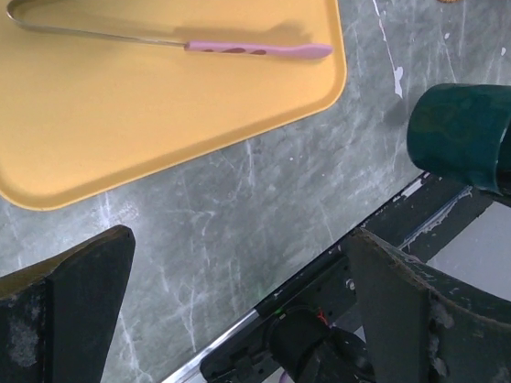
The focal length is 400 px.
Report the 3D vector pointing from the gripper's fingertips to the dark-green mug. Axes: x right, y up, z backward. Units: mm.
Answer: (182, 67, -160)
